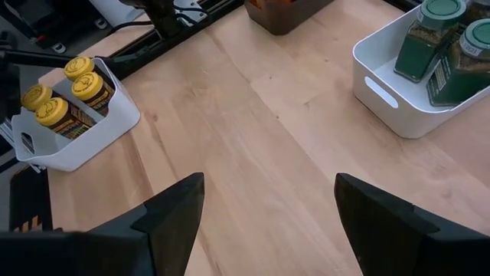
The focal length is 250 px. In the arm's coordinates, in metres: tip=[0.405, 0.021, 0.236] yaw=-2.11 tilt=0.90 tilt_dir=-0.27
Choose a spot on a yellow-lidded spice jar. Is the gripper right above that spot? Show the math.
Yellow-lidded spice jar: at (60, 116)
Spot straight below the gripper: (314, 241)
Offset right in the image ≈ -0.354 m
Offset up in the image ≈ 0.179 m
Image right, in the arm's axes = (cos(yaw), sin(yaw)) = (cos(-2.11), sin(-2.11)) = (-0.513, -0.858)
Image up, in the arm's axes = (-sin(yaw), cos(yaw)) = (0.858, -0.513)
Move = offset right × image right + offset up × image up = -0.354 × (-0.513, -0.858) + 0.179 × (0.858, -0.513) = (0.335, 0.212) m
New position = tip + move = (0.405, 0.021) + (0.335, 0.212) = (0.740, 0.233) m
Length of the move = √(0.335² + 0.212²) = 0.396 m
Lined up (within 0.02 m)? 0.396 ≥ 0.02, so no
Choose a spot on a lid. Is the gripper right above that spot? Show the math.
Lid: at (87, 84)
Spot straight below the gripper: (314, 241)
Offset right in the image ≈ -0.322 m
Offset up in the image ≈ 0.234 m
Image right, in the arm's axes = (cos(yaw), sin(yaw)) = (cos(-2.11), sin(-2.11)) = (-0.513, -0.858)
Image up, in the arm's axes = (-sin(yaw), cos(yaw)) = (0.858, -0.513)
Move = offset right × image right + offset up × image up = -0.322 × (-0.513, -0.858) + 0.234 × (0.858, -0.513) = (0.366, 0.156) m
New position = tip + move = (0.405, 0.021) + (0.366, 0.156) = (0.771, 0.177) m
Length of the move = √(0.366² + 0.156²) = 0.398 m
Lined up (within 0.02 m)? 0.398 ≥ 0.02, so no
